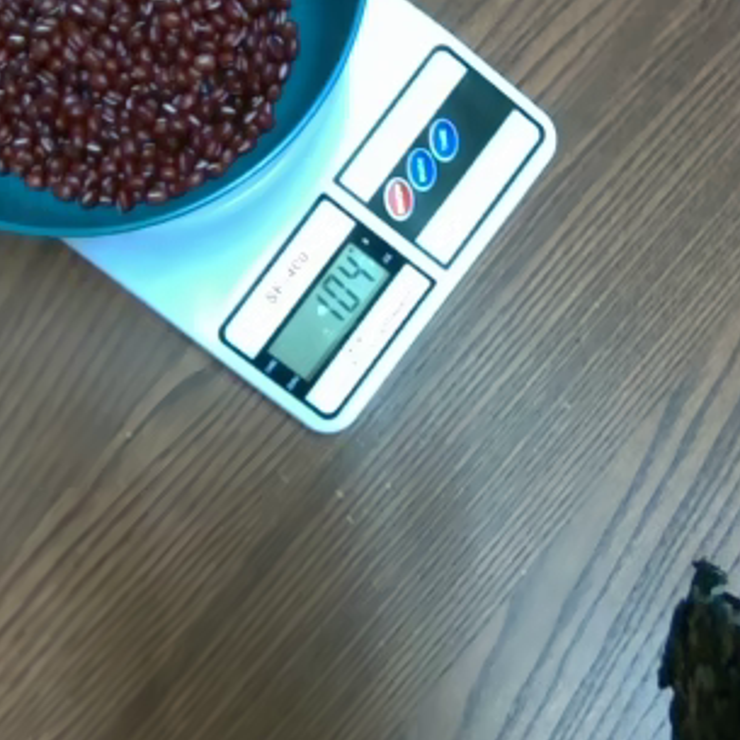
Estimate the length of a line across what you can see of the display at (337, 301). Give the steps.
Physical size ≈ 5.2 cm
Opposite edges: (287, 368), (369, 260)
Size in the image = √((369 - 287)² + (368 - 260)²) = 136 px
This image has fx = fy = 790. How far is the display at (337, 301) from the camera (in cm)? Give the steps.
Depth = focal length · physical size / size in the image = 790 · 5.2 / 136 = 30.2 cm
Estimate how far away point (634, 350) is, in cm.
31.8
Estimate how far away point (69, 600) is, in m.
0.31
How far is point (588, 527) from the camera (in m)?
0.32
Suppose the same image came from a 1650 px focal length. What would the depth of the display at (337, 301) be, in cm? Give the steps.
Depth = focal length · physical size / size in the image = 1650 · 5.2 / 136 = 63.1 cm
